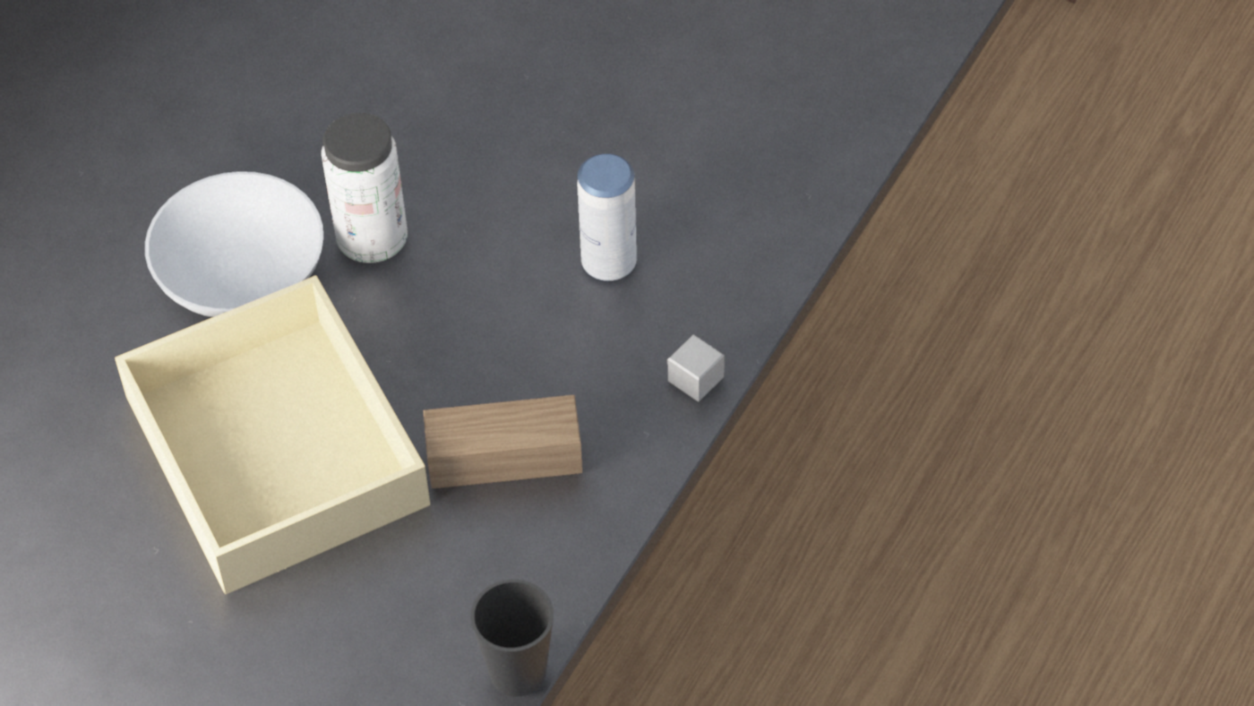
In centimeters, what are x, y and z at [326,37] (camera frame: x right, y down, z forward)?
(-31.1, -32.7, 278.2)

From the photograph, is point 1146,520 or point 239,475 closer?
point 239,475

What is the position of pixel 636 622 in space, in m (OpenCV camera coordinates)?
(0.011, 0.307, 3.065)

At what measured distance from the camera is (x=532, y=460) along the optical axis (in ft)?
7.98

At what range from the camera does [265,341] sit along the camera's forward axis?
8.353 ft

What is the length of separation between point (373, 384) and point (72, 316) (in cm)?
33.5

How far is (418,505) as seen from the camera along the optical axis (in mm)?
2434

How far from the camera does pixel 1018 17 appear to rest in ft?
11.82

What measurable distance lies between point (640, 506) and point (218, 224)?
0.52 meters

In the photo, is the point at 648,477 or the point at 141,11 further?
the point at 141,11

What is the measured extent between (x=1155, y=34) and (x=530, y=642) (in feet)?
5.32

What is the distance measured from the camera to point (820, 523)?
10.298 feet

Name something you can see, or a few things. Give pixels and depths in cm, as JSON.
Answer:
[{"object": "jar", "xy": [365, 187], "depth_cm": 250.9}, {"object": "can", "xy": [607, 217], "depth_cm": 250.5}]

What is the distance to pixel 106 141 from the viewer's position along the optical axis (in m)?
2.70

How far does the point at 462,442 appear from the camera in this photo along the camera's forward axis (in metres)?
2.42

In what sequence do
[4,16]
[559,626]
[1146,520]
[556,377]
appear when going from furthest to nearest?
[1146,520] → [4,16] → [556,377] → [559,626]

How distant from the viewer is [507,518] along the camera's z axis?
2.43m

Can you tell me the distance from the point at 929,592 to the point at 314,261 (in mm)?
913
